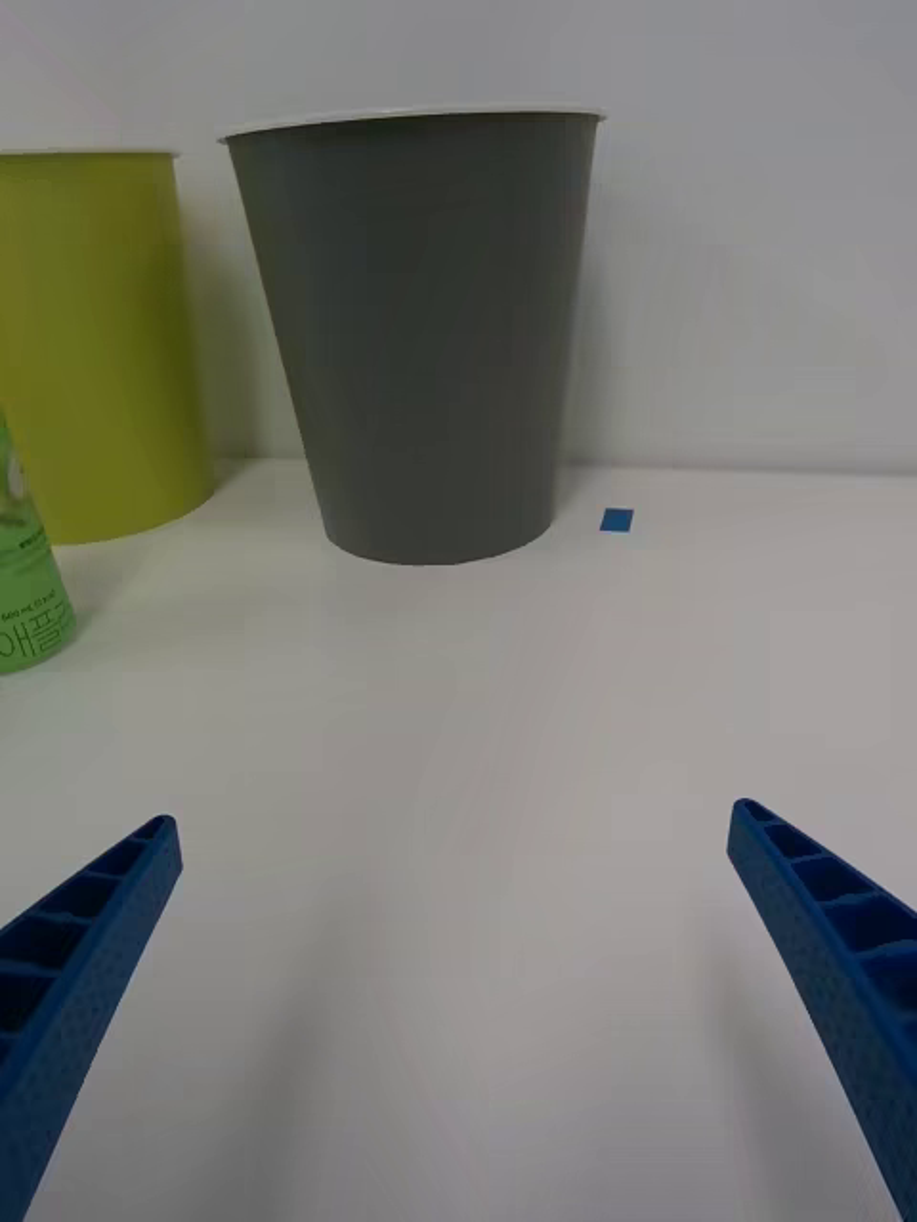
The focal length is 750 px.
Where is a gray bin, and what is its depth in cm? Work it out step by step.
Location: (425, 325)
Opposite edges: (411, 112), (426, 564)
Size in pixels = sqrt((426 - 411)^2 + (564 - 112)^2) = 452 px
Actual size ≈ 23.1 cm
Depth = focal length * actual size / size in pixels = 750 * 23.1 / 452 = 38.3 cm
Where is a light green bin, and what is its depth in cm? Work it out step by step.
Location: (98, 333)
Opposite edges: (69, 154), (119, 534)
Size in pixels = sqrt((119 - 69)^2 + (534 - 154)^2) = 383 px
Actual size ≈ 22.7 cm
Depth = focal length * actual size / size in pixels = 750 * 22.7 / 383 = 44.5 cm
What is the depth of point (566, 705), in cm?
33.2
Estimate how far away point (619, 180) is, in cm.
48.8
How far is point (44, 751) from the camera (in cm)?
32.1
